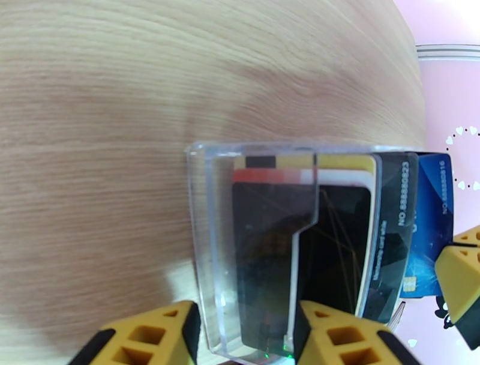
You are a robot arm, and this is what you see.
Operator: Report the blue card's offset above or below the gripper's aim line in the gripper's frame.
Robot: 25 millimeters up relative to the gripper axis.
Operator: side-to-side offset of the blue card from fingertips
Robot: Close to 99 millimeters right.
Operator: fingertips to the blue card, forward component along the approach axis only?
Robot: That'd be 30 millimeters.
